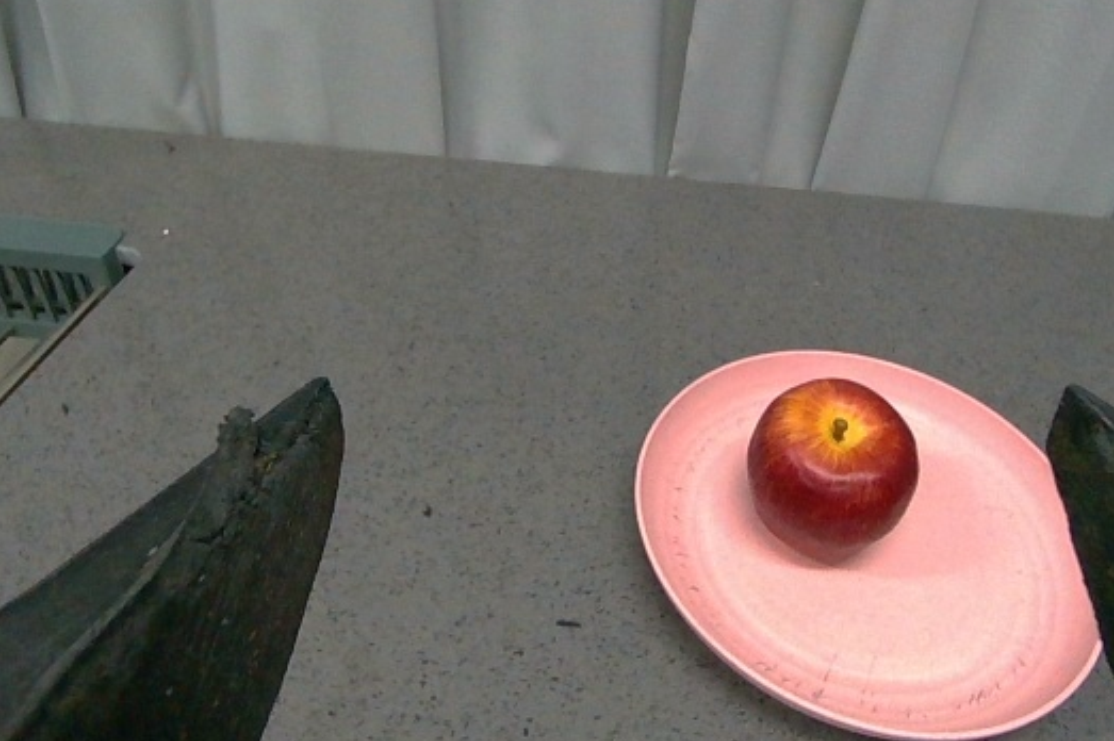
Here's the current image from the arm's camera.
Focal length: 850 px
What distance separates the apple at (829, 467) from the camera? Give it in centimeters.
Somewhere near 38.5 centimeters.
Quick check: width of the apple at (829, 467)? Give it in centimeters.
Probably around 7.6 centimeters.
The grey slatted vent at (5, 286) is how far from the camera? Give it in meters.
0.636 meters, roughly.
